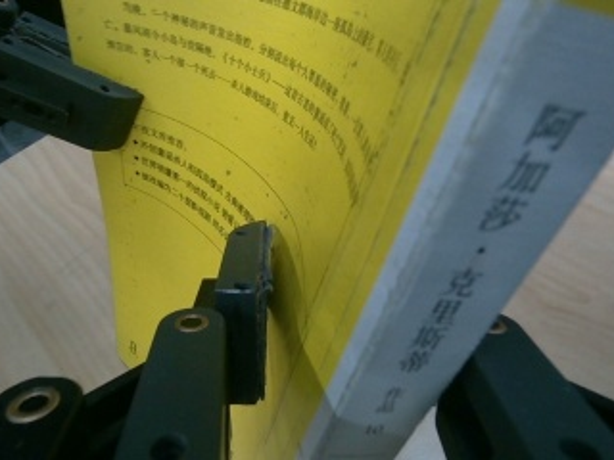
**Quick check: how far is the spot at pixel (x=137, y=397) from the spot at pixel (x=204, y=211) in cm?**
9.8 centimetres

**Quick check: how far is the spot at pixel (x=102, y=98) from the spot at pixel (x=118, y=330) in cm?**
14.2 centimetres

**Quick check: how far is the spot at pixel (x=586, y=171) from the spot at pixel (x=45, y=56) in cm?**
13.2 centimetres

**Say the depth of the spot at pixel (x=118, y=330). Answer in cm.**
21.6 centimetres

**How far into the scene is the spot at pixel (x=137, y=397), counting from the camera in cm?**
5.1 centimetres

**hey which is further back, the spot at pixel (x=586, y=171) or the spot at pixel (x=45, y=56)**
the spot at pixel (x=45, y=56)

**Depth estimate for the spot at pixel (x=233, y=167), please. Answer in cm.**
12.5 centimetres

